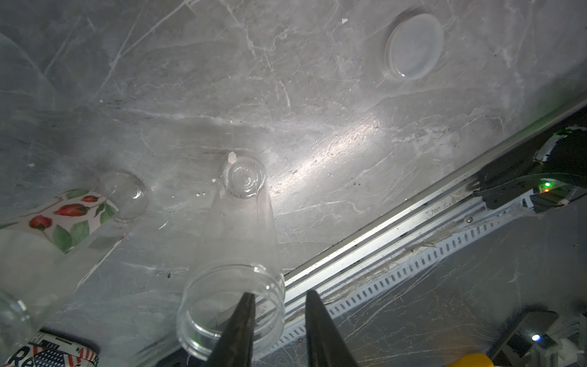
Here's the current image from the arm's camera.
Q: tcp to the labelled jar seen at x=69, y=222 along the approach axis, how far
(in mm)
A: 73 millimetres
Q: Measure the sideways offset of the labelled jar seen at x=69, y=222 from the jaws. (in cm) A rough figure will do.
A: left by 17 centimetres
